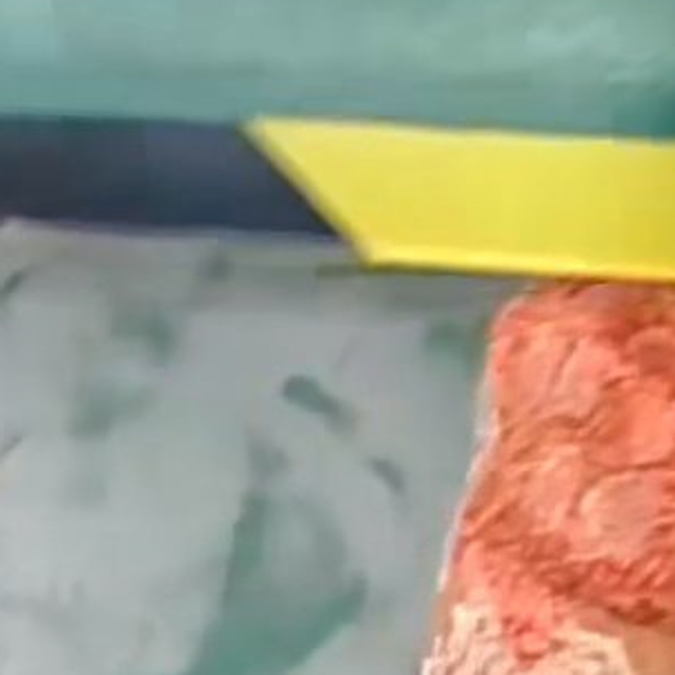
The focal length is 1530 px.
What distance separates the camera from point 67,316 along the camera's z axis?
1079mm

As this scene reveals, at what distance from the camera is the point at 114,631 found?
3.586 ft

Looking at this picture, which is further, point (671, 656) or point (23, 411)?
point (23, 411)

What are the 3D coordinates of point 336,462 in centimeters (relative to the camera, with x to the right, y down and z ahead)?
(0.0, 8.3, 103.1)

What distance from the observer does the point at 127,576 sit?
3.562 feet

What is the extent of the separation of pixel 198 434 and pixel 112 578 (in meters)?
0.122

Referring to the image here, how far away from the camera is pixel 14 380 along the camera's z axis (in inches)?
43.50

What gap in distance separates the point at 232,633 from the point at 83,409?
0.184 metres

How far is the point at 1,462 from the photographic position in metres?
1.110

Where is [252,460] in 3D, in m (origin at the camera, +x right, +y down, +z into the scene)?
(-0.056, 0.083, 1.052)

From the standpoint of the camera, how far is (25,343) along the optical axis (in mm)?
1098

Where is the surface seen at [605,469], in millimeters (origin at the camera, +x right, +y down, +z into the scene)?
(72, 36, 409)

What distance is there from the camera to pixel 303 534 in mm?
1047

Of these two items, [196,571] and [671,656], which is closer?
[671,656]

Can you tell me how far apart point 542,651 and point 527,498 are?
1.69 inches

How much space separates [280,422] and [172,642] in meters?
0.175

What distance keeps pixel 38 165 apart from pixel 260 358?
793mm

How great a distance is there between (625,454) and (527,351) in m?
0.066

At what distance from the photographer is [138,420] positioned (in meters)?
1.074

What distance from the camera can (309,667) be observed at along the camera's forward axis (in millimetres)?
1054
